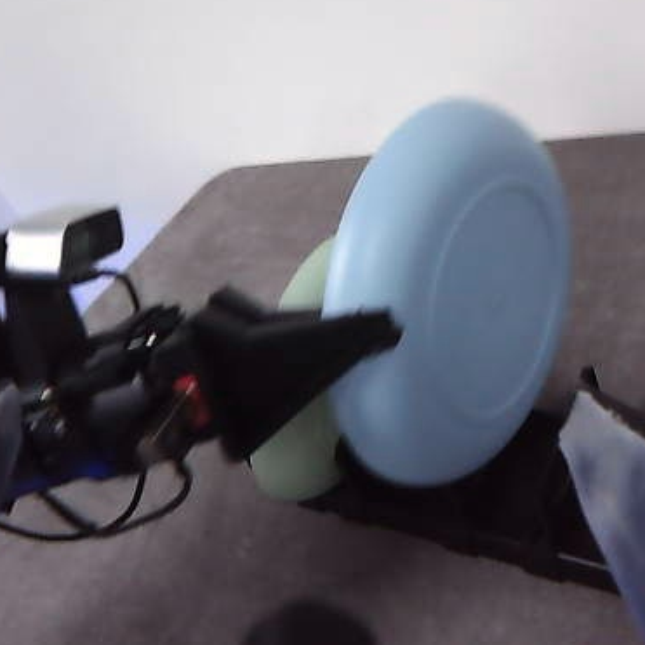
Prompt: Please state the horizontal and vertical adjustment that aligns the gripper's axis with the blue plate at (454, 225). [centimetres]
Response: 7.2 centimetres to the right; 4.5 centimetres down

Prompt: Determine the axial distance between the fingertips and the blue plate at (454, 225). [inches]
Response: around 8.6 inches

